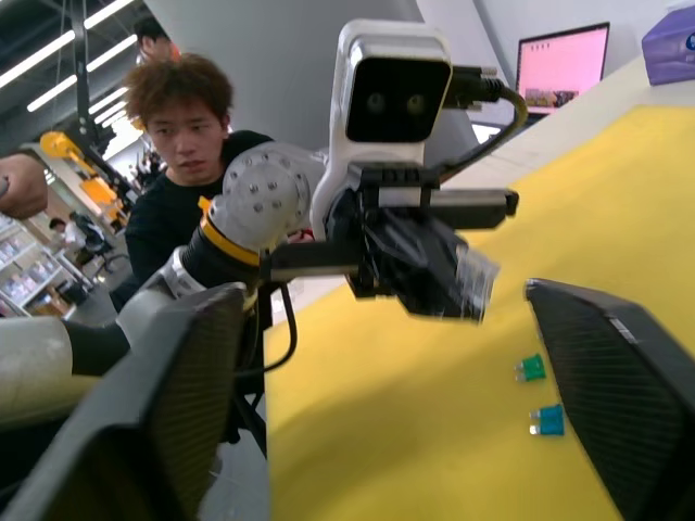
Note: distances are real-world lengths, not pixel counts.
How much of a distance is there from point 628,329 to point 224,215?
0.794ft

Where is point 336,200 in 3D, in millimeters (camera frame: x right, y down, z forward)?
(-6, -25, 197)

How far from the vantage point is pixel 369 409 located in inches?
13.02

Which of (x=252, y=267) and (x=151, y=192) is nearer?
(x=252, y=267)

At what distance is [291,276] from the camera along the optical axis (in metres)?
0.180

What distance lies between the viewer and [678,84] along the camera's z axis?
50.5cm

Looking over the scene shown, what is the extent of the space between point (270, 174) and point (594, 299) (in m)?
0.209

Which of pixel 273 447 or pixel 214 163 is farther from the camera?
pixel 214 163

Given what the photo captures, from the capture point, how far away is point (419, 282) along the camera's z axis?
0.134m

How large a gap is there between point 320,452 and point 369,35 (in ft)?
0.935

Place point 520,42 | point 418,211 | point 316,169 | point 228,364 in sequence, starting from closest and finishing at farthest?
point 228,364
point 418,211
point 316,169
point 520,42

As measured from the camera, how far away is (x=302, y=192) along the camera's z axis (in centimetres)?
25.8

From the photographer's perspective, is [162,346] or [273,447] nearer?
[162,346]

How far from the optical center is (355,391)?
1.167ft

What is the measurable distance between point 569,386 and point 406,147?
0.433 ft

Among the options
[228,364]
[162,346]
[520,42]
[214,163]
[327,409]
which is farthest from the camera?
[520,42]

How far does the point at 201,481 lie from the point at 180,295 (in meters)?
0.254

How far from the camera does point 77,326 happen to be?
1.062 ft

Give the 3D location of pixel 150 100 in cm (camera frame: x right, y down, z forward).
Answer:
(-39.0, -30.2, 84.0)

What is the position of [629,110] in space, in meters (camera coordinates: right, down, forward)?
(0.340, -0.174, 0.515)

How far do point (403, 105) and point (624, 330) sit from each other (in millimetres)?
132

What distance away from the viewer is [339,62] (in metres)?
0.177

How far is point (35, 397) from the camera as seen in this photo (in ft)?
0.920
